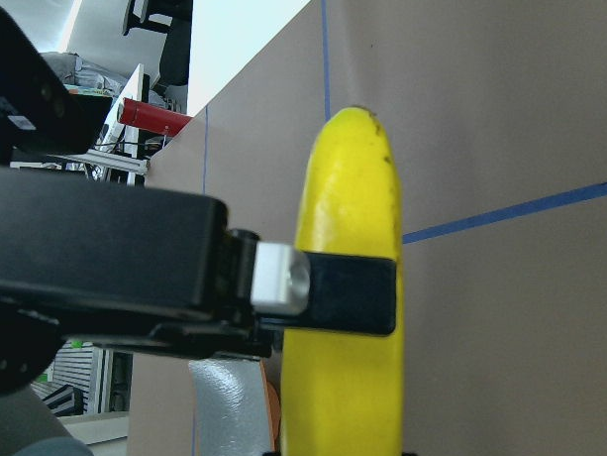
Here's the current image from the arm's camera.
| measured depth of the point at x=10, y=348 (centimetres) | 13 |
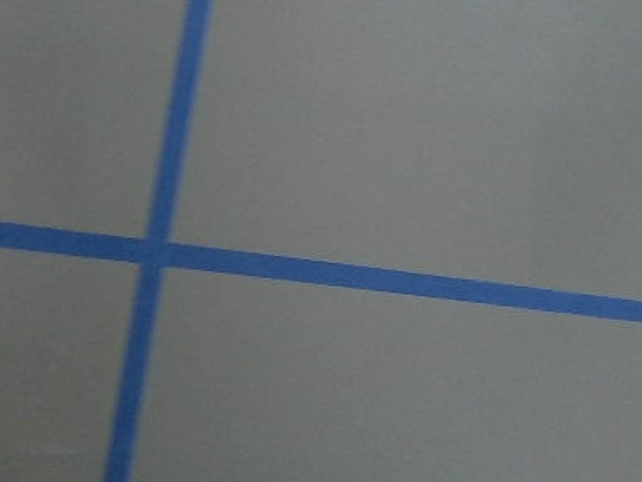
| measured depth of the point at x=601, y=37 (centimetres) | 39 |
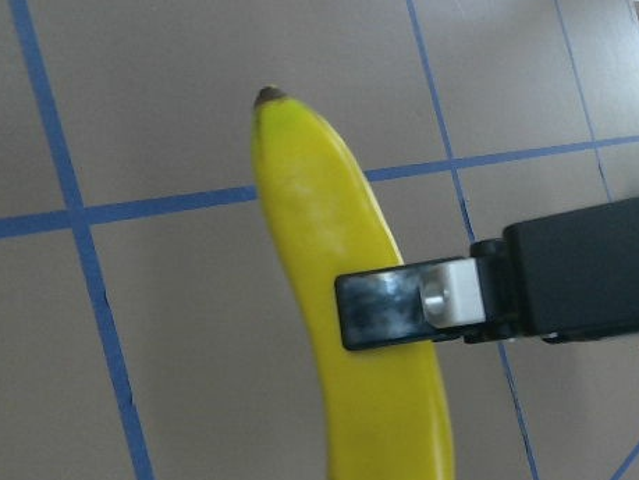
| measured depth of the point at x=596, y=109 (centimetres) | 95 |
